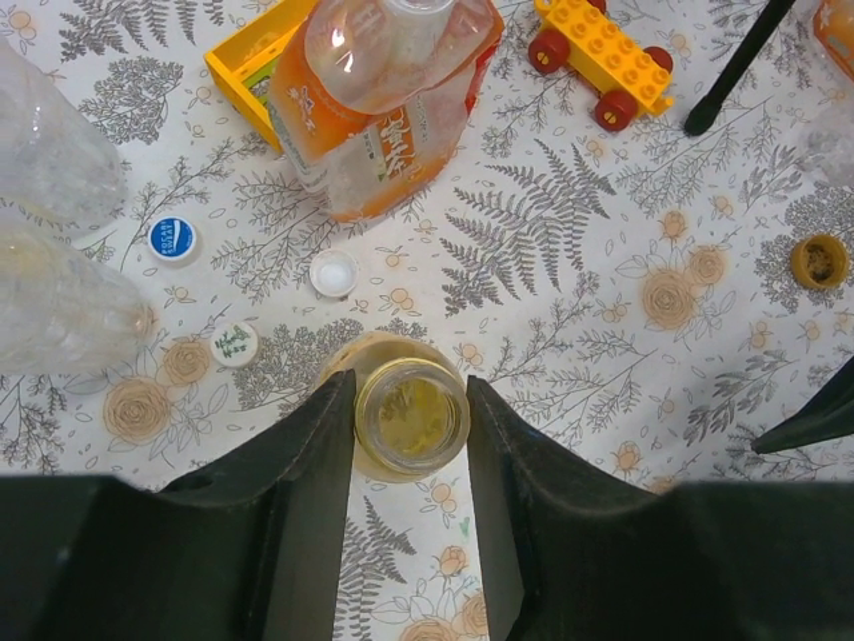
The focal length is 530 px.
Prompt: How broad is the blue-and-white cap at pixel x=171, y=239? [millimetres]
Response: The blue-and-white cap at pixel x=171, y=239: about 28 mm.

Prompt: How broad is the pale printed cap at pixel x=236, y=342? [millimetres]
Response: The pale printed cap at pixel x=236, y=342: about 30 mm.

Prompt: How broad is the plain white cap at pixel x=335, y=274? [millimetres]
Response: The plain white cap at pixel x=335, y=274: about 30 mm.

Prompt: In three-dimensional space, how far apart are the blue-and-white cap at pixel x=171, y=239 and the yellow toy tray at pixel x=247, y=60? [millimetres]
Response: Approximately 127 mm.

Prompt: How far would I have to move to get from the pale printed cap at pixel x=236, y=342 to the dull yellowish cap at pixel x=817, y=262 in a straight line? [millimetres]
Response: Looks like 431 mm.

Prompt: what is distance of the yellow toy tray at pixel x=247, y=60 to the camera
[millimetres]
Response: Approximately 336 mm.

